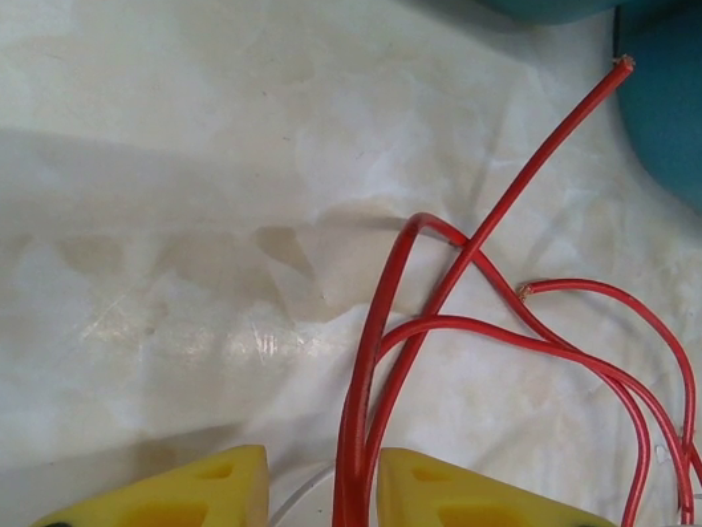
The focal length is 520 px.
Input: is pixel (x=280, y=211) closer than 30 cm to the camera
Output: yes
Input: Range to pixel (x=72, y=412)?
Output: From the lens, pixel (x=72, y=412) is about 8.2 cm away.
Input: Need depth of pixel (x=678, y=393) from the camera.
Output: The depth of pixel (x=678, y=393) is 20.9 cm.
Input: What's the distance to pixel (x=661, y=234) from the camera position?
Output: Pixel (x=661, y=234) has a depth from the camera of 20.8 cm.
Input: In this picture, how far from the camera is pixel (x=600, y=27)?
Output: Relative to the camera, pixel (x=600, y=27) sits at a depth of 19.0 cm.
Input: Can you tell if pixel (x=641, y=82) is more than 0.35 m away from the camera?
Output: no
